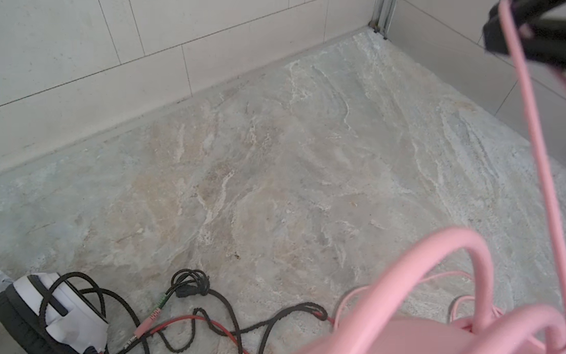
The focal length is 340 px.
Tell me which of the spot at column 366, row 255 and the spot at column 489, row 331 is more distant from the lens. Answer: Farther: the spot at column 366, row 255
how far is it the spot at column 72, row 182 to the spot at column 464, row 54
No need to be exact. Answer: About 73 cm, straight-line.
Which is the far one, the spot at column 438, row 203 or the spot at column 464, row 54? Answer: The spot at column 464, row 54 is farther.
